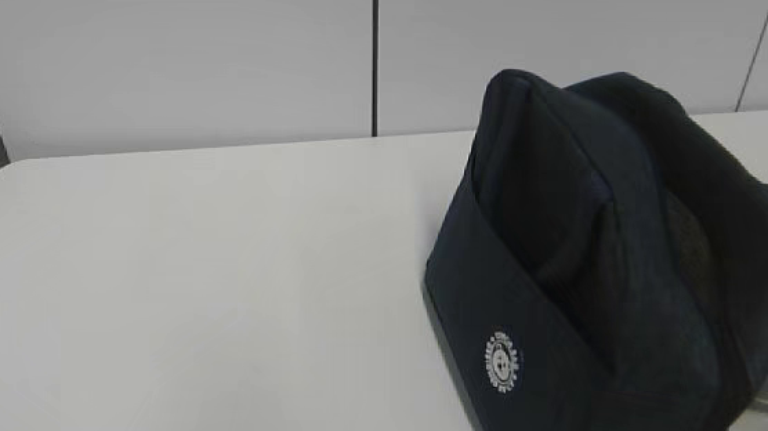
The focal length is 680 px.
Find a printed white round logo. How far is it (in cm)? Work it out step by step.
Location: (502, 357)
Endpoints: (502, 332), (502, 393)
Apparent size = 393 − 332 = 61 px
Actual size ≈ 3.4 cm
Depth = focal length × actual size / apparent size = 680 × 3.4 / 61 = 37.9 cm
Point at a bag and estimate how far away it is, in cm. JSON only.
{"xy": [597, 272], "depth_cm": 31.7}
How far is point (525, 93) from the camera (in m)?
0.394
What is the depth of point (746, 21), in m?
0.680
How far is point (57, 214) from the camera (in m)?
0.612
